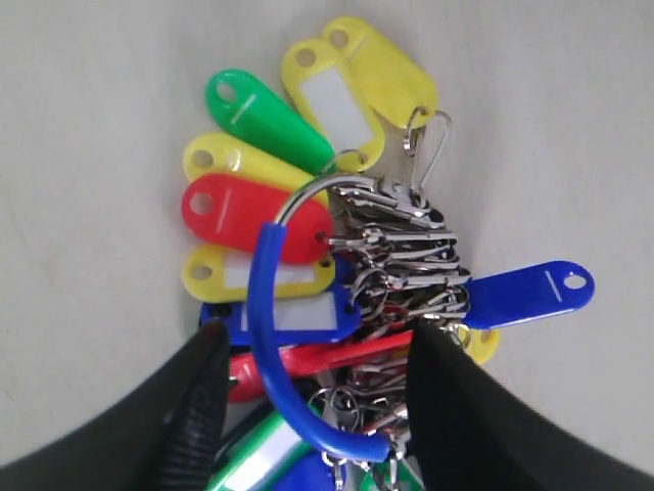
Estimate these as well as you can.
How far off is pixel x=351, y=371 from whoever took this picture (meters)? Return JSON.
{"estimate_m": 0.169}
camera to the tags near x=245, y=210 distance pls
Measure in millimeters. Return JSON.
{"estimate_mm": 155}
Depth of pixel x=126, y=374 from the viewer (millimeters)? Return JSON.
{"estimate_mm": 156}
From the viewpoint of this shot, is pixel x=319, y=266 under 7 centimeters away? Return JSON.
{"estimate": false}
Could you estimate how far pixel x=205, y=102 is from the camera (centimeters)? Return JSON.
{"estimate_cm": 16.0}
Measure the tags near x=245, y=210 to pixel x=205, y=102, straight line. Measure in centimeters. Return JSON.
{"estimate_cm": 3.7}
